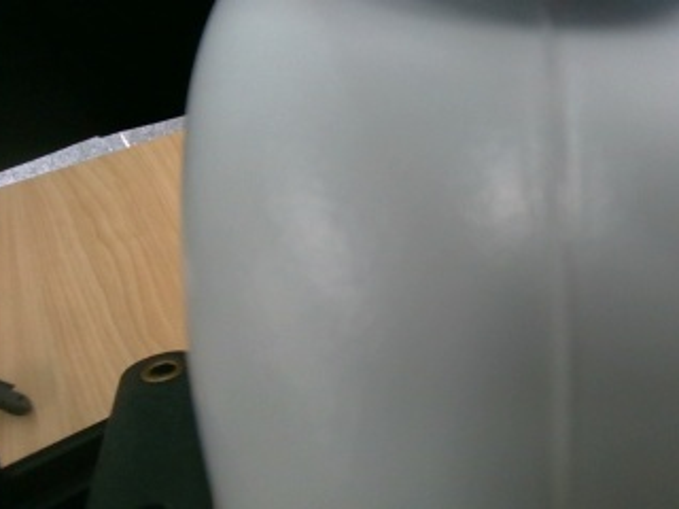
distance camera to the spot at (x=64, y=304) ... 16.5 in
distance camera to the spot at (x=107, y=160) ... 21.2 in
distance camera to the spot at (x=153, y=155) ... 21.3 in
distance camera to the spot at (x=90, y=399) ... 14.2 in
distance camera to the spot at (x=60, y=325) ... 16.0 in
